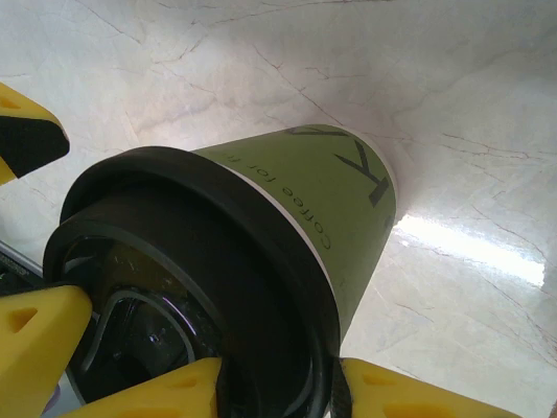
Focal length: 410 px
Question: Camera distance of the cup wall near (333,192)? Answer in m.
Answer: The cup wall near (333,192) sits about 0.117 m away.

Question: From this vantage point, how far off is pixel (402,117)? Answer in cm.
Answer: Around 16.3 cm.

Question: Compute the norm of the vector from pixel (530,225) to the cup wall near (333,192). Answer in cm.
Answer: 8.8 cm or so.

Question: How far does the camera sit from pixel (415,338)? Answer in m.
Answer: About 0.199 m from the camera.

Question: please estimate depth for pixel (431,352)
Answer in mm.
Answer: Looks like 197 mm.

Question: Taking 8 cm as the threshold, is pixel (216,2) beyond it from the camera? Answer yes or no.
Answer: yes

